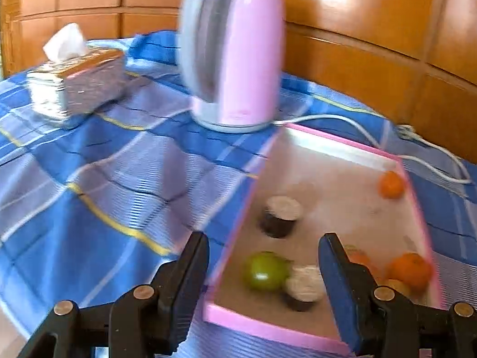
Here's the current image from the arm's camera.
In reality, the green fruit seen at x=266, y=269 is 3.3 centimeters wide.
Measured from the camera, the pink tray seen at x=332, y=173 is 36.8 centimeters away.
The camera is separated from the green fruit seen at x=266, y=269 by 19.3 centimeters.
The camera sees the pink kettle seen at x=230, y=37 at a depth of 34.1 centimeters.
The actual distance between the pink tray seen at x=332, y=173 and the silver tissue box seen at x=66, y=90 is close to 41.9 centimeters.
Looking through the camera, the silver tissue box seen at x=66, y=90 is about 34.7 centimeters away.
